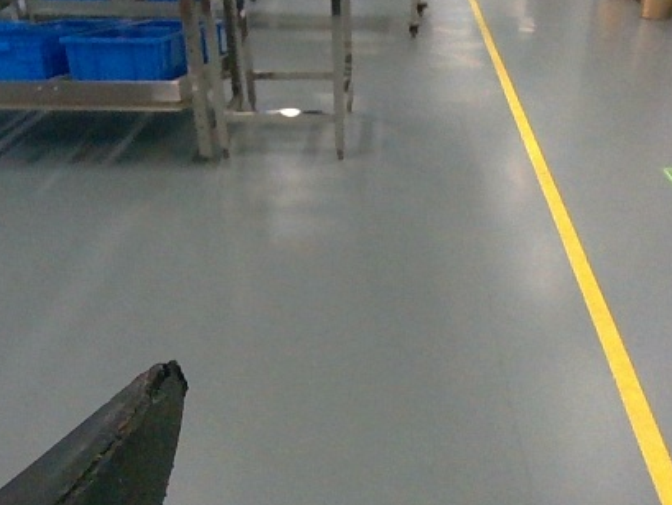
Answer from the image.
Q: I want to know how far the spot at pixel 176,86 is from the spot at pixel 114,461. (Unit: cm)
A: 246.4 cm
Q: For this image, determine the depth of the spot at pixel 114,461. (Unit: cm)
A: 8.0 cm
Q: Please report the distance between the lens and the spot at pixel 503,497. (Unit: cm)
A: 126.8 cm
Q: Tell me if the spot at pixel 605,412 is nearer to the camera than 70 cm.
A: no
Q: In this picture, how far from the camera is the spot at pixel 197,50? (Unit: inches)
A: 97.2 in
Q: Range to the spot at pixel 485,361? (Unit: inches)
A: 63.3 in
